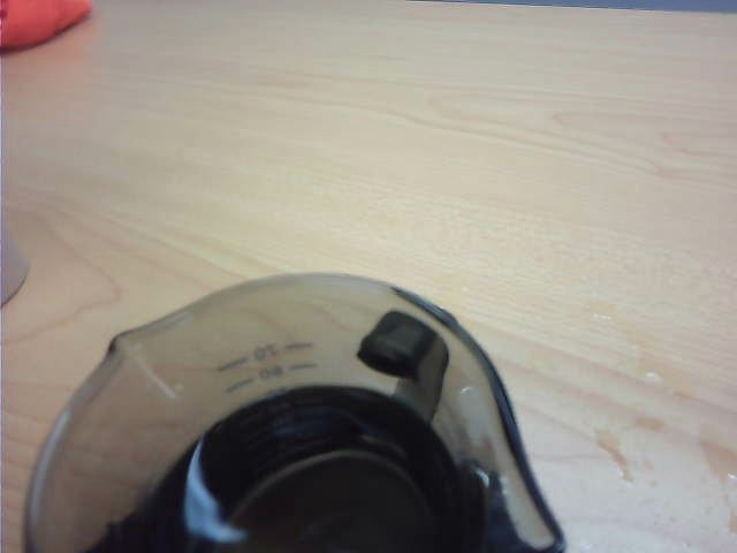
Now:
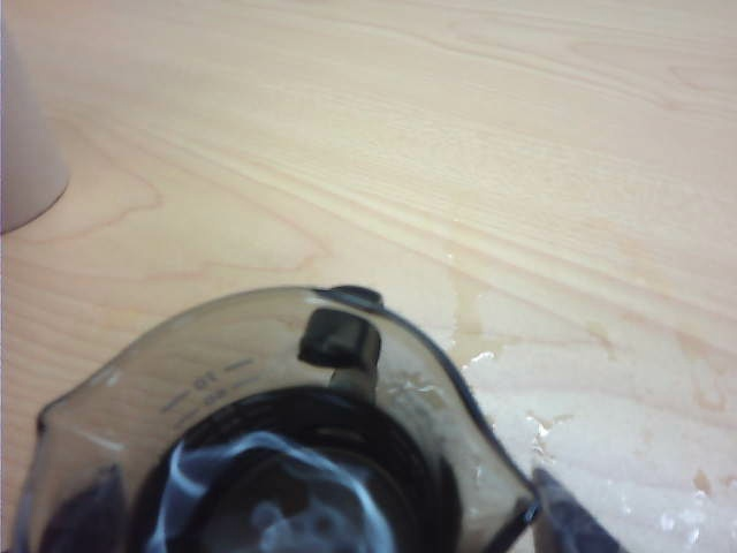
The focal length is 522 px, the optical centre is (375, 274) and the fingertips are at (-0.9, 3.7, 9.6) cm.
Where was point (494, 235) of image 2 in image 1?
[483, 324]
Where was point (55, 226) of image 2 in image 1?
[4, 327]
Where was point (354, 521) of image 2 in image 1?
out of view
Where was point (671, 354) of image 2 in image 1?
[697, 470]
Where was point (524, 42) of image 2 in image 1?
[506, 115]
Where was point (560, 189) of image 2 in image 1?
[553, 269]
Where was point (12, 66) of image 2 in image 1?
out of view
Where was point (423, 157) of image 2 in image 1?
[403, 238]
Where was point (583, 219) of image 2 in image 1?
[581, 303]
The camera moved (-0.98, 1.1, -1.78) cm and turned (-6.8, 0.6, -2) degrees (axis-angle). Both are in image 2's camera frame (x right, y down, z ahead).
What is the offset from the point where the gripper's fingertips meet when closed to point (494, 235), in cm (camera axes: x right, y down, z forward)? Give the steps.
Same point in image 1: (483, 324)
Lens distortion: small
With the camera's turn undone = (483, 324) rotated by (6.8, -0.6, 2) degrees = (476, 265)
Disparity in y = 265 - 235 = 30 px
Pixels from centre = 265 - 274 = -9 px
Depth = (focal length · move down - pixels from centre · move ahead) / disparity = (522 · 1.1 - (-9) · (-1.78)) / 30 = (574.2 - 16.02) / 30 = 558.18 / 30 = 18.6 cm
Right of the camera = (x - centre x) · depth / focal length = (494 - 375) · 18.6 / 522 = 4.2 cm
Down from the camera = (y - centre y) · depth / focal length = (235 - 274) · 18.6 / 522 = -1.4 cm
From the fingertips = (right, down, depth) - fingertips = (4.2, -1.4, 18.6) - (-0.9, 3.7, 9.6) = (5.1, -5.1, 9.0) cm
Would closing now pinch that exact spot? no
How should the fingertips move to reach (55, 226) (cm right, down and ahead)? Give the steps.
Same point in image 1: (4, 327)
Lens distortion: small
With the camera's turn undone = (4, 327) rotated by (6.8, -0.6, 2) degrees = (-4, 252)
Disparity in x = -4 - 55 = -59 px
Pixels from centre = -4 - 375 = -379 px
Depth = (focal length · move right - pixels from centre · move ahead) / disparity = (522 · (-0.98) - (-379) · (-1.78)) / (-59) = (-511.56 - 674.62) / (-59) = -1186.18 / (-59) = 20.1 cm
Right of the camera = (x - centre x) · depth / focal length = (55 - 375) · 20.1 / 522 = -12.3 cm
Down from the camera = (y - centre y) · depth / focal length = (226 - 274) · 20.1 / 522 = -1.8 cm
From the fingertips = (right, down, depth) - fingertips = (-12.3, -1.8, 20.1) - (-0.9, 3.7, 9.6) = (-11.4, -5.5, 10.5) cm
Would closing now pinch that exact spot? no
